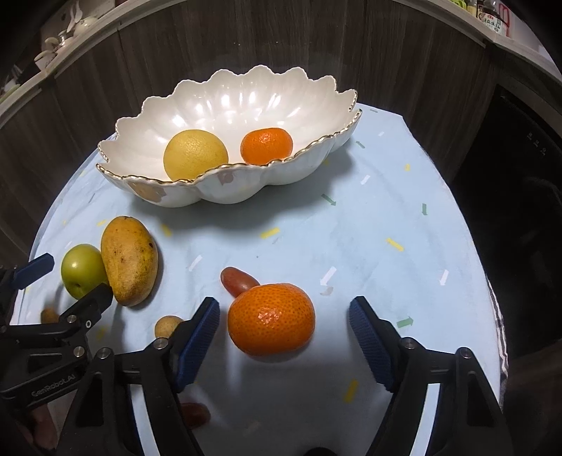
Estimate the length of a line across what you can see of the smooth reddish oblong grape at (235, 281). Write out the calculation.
Actual span ≈ 1.7 cm
Edges: (226, 290), (246, 272)
Span in the image = √((246 - 226)² + (290 - 272)²) = 27 px
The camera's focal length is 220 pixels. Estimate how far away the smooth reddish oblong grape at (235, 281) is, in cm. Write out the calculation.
Depth = focal length × actual span / span in the image = 220 × 1.7 / 27 = 13.9 cm
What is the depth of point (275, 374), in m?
0.109
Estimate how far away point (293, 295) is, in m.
0.099
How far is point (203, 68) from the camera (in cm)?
36.4
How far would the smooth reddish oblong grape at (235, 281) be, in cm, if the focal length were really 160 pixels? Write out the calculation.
Depth = focal length × actual span / span in the image = 160 × 1.7 / 27 = 10.1 cm
